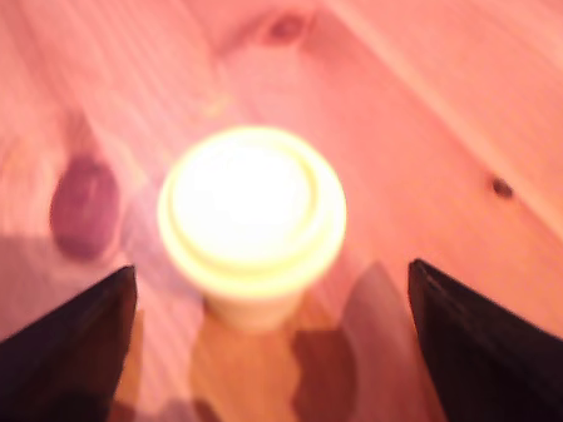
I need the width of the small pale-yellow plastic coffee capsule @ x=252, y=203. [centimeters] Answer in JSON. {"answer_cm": 4}
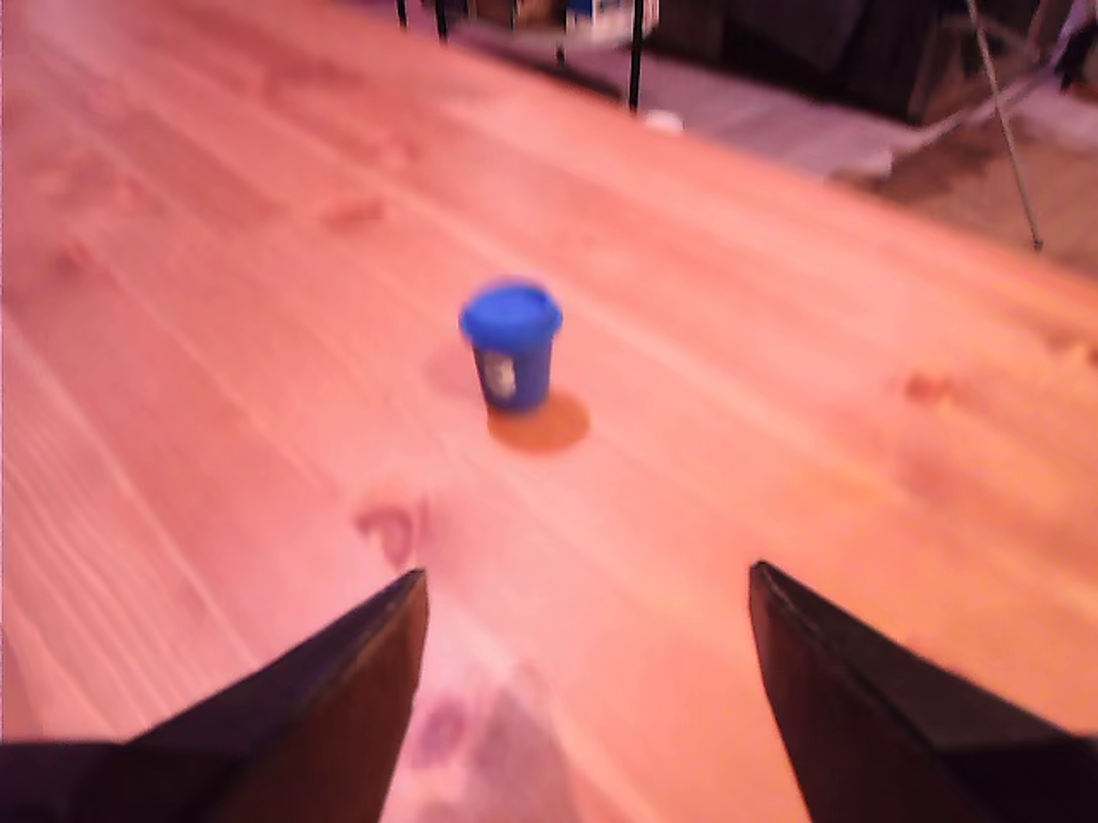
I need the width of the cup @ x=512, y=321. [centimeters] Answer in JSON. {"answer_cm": 3}
